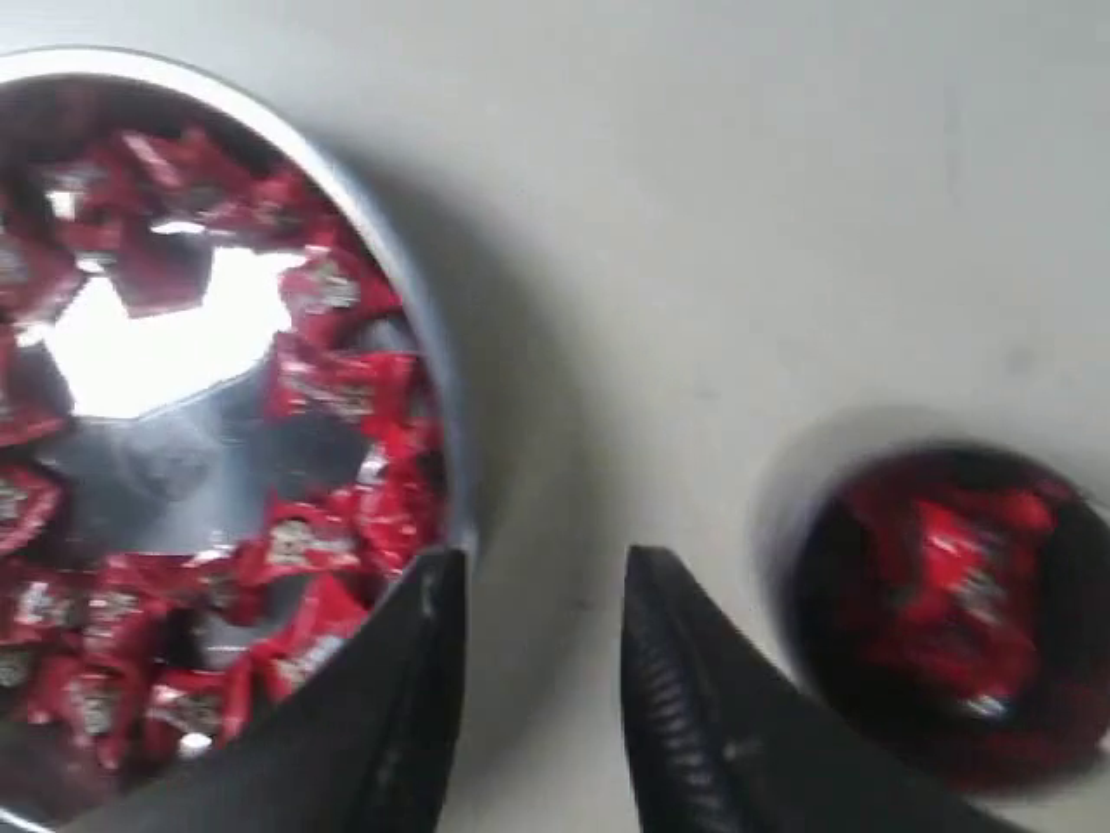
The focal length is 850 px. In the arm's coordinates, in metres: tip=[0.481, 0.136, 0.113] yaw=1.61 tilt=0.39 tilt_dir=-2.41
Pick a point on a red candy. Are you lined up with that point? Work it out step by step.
Red candy: at (330, 616)
Going straight down, the gripper lands at: (657, 467)
Error right in the image ≈ -0.092 m
Error up in the image ≈ -0.046 m
Image right, in the arm's axes = (cos(yaw), sin(yaw)) = (cos(1.61), sin(1.61)) = (-0.039, 0.999)
Image up, in the arm's axes = (-sin(yaw), cos(yaw)) = (-0.999, -0.039)
Move = error right × image right + error up × image up = -0.092 × (-0.039, 0.999) + (-0.046) × (-0.999, -0.039) = (0.050, -0.090) m
Target = tip + move = (0.481, 0.136) + (0.050, -0.090) = (0.531, 0.046) m
Distance to move = √(0.050² + (-0.090)²) = 0.103 m
Lined up (within 0.02 m)? 0.103 ≥ 0.02, so no
